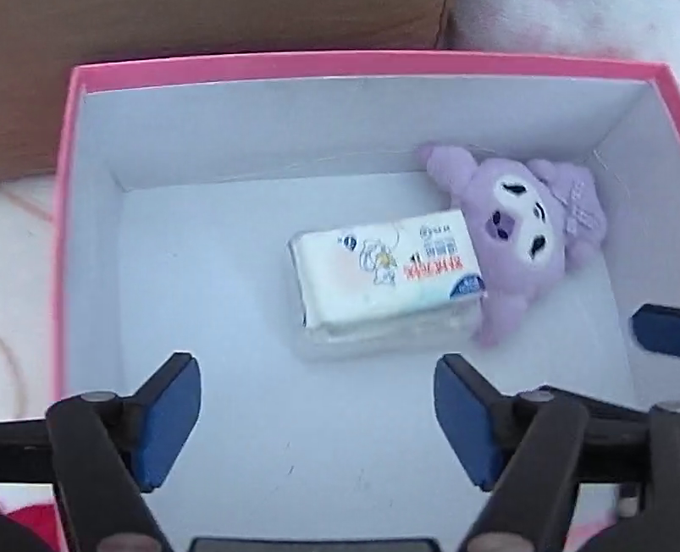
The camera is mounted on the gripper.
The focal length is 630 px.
How far is the pink box seen at 372,64 from me, looking through this camera? Roughly is fine. Reply in plain English.
Answer: That's 26 centimetres.
Tell me: the purple plush seen at 526,218 or pixel 585,63, which is nearer the camera? Reply in plain English.
Answer: Pixel 585,63 is closest.
Please tell me whether pixel 500,483 or pixel 45,102 is farther from the camera. Reply in plain English.
Answer: Looks like pixel 45,102.
Determine whether pixel 433,192 is positioned at a distance of less than 90 centimetres from the camera. Reply YES or NO.
Answer: YES
